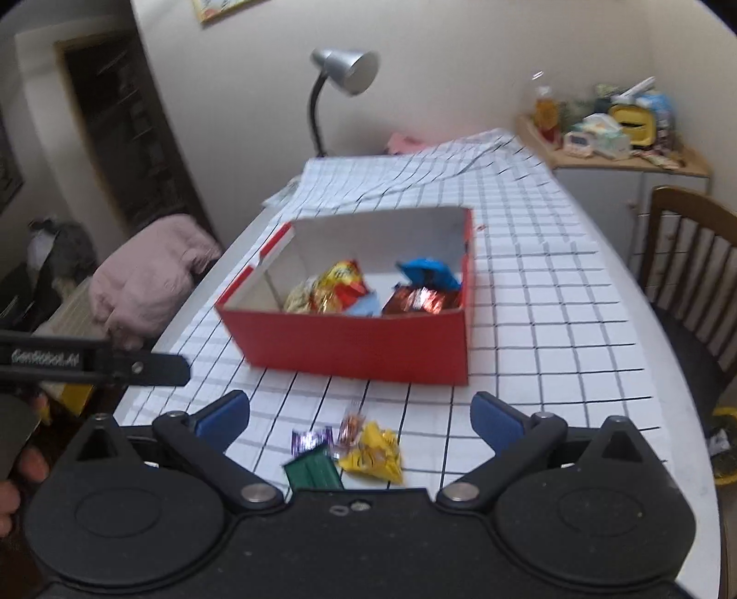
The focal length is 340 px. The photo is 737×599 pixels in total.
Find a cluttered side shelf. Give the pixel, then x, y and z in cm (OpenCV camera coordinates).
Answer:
[617, 134], at (68.0, -48.0, 62.7)

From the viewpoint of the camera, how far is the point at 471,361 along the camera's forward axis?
371mm

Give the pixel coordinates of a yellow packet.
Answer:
(373, 454)

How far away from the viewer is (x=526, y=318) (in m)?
0.396

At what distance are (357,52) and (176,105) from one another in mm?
832

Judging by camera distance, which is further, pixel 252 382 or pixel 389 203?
pixel 389 203

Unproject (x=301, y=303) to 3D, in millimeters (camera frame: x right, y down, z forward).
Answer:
(-83, -15, 465)

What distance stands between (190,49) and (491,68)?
107.0cm

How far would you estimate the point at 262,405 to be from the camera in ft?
1.278

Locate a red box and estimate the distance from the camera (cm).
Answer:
(350, 346), 34.3 cm

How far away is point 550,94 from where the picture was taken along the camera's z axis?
0.690 m

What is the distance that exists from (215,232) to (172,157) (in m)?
1.673

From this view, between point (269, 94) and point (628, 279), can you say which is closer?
point (628, 279)

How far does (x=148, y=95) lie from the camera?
2.020 meters

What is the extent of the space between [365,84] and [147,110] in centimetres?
256.2

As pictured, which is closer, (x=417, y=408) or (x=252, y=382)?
(x=417, y=408)

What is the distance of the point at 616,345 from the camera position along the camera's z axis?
1.058 ft

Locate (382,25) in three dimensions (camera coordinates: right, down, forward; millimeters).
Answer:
(63, -909, 791)

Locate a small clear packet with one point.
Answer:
(351, 426)

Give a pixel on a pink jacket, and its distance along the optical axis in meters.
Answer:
[148,281], 0.975 meters

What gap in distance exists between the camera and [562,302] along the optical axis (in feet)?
1.307

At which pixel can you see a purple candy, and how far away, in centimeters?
[311, 439], 33.1 centimeters

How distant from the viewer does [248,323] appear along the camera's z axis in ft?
1.211
